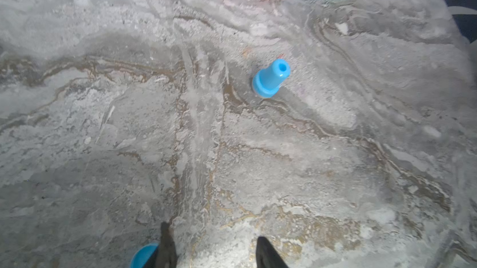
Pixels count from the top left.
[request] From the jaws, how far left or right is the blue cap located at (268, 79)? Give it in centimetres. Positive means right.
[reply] 4.6
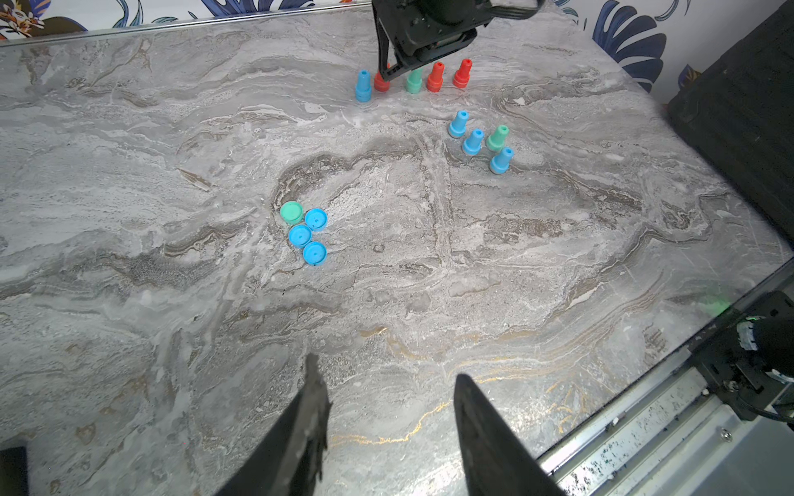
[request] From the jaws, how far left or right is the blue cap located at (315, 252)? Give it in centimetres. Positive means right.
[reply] -8.8
